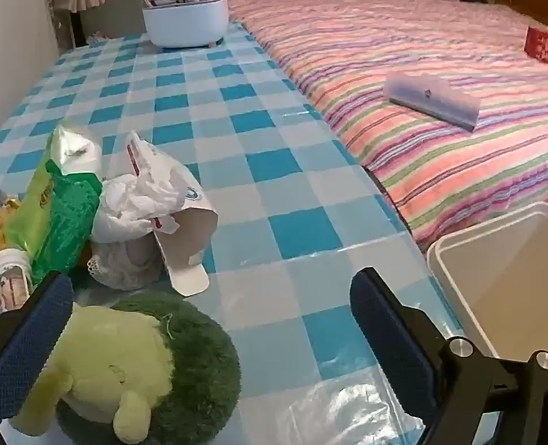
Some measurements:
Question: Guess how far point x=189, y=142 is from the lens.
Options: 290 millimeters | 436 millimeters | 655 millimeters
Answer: 436 millimeters

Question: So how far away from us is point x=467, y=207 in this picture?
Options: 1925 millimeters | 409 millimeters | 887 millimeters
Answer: 409 millimeters

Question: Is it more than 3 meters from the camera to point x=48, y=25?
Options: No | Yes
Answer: No

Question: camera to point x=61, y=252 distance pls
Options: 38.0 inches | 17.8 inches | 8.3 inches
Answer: 8.3 inches

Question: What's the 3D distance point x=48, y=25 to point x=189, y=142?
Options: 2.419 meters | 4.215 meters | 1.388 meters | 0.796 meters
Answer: 1.388 meters

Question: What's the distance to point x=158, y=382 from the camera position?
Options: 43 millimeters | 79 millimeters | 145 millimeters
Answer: 145 millimeters

